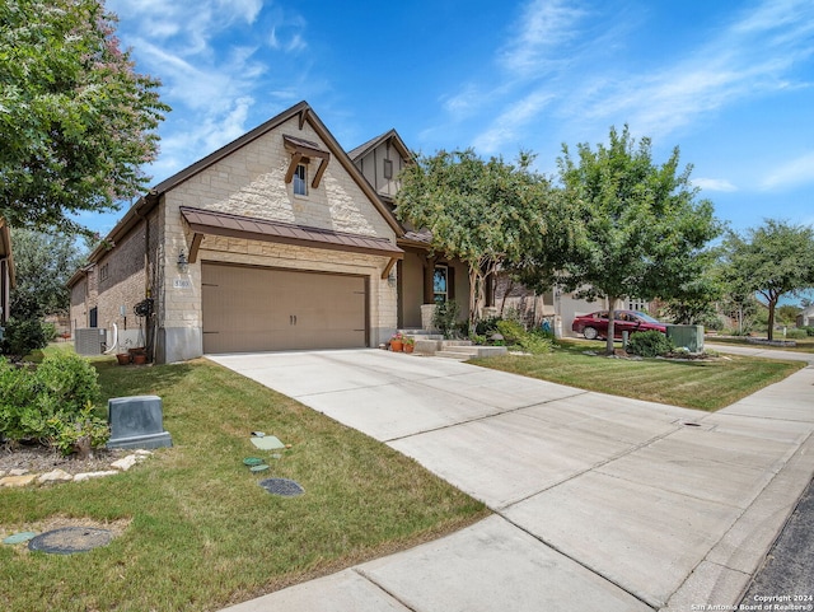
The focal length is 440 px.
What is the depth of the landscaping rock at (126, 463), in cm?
441.6
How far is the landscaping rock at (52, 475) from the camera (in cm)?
404.3
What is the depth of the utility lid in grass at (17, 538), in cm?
306.4
